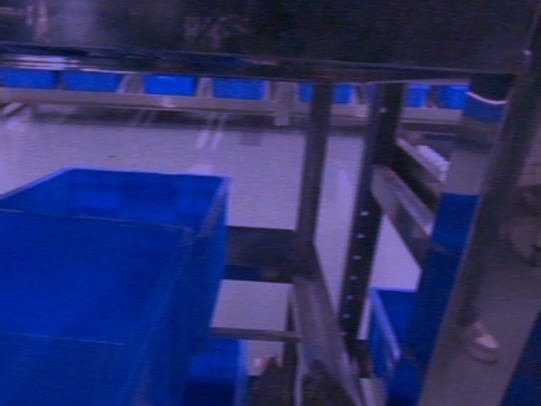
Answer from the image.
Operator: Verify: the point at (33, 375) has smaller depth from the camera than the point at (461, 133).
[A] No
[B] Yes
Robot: [A]
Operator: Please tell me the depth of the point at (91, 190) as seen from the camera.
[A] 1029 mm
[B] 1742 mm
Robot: [A]
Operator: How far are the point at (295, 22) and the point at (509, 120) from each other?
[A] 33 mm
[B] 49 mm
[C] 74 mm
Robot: [C]
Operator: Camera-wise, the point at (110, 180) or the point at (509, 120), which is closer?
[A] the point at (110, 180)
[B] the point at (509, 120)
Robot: [B]
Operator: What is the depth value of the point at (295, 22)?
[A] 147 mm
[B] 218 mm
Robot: [A]
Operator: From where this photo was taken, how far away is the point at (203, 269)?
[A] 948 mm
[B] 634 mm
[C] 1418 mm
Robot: [B]
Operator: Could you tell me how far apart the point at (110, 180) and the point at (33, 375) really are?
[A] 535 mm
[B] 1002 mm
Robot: [A]
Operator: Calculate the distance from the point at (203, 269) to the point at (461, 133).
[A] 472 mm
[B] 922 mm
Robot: [A]
